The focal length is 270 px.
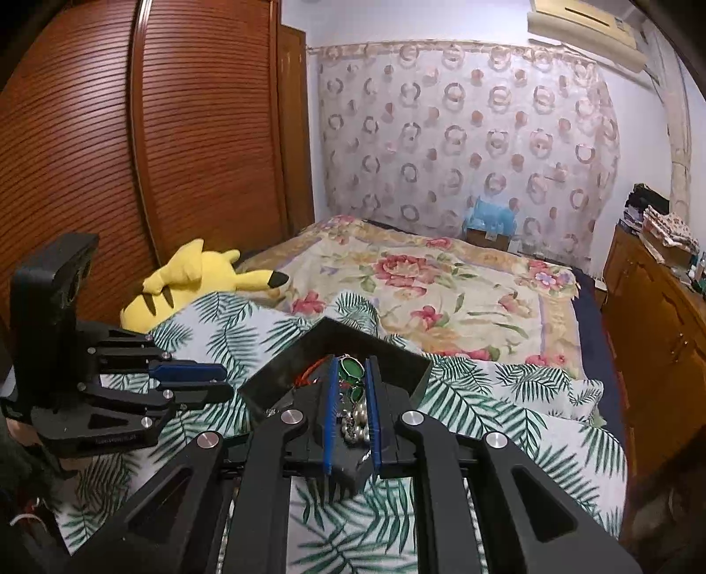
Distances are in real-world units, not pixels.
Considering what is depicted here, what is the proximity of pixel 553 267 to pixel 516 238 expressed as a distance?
0.697m

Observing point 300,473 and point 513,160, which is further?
point 513,160

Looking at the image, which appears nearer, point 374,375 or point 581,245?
point 374,375

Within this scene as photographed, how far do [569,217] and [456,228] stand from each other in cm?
88.0

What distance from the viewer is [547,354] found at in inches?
25.06

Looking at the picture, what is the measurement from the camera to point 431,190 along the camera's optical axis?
71.94 inches

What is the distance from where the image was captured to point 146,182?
0.667m

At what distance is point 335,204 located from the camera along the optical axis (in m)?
2.295

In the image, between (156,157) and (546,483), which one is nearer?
(546,483)

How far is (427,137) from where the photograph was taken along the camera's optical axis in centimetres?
163.1

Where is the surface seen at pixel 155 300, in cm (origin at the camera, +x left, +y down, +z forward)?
(53.0, 0.5, 59.8)

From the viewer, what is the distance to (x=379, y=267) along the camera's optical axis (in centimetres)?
110.9

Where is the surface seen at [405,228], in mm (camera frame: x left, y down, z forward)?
(-426, -548, 2082)

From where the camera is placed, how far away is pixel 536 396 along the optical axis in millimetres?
459

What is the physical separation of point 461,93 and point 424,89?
0.264m

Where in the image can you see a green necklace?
[350, 375]

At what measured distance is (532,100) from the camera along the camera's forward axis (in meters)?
1.112

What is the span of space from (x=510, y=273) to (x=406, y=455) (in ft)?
3.869
